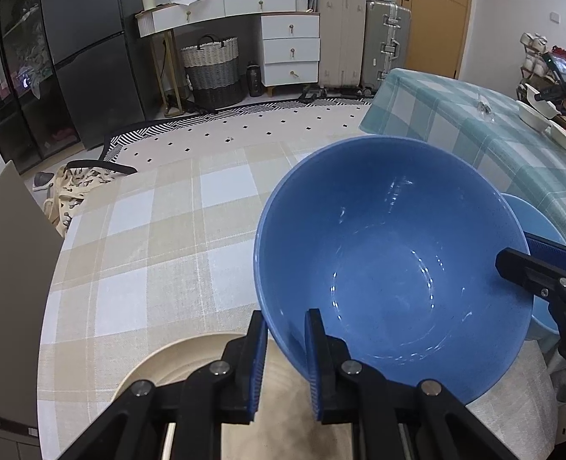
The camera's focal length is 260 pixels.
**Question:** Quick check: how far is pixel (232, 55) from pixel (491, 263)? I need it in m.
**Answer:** about 1.583m

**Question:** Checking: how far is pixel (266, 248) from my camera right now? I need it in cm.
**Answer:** about 13.3cm

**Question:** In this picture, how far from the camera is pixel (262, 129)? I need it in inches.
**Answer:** about 47.5in

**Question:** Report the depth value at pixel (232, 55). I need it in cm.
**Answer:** about 124.7cm

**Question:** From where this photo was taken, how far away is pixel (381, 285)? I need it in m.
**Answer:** about 0.184m

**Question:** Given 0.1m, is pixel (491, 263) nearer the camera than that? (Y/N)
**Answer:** N

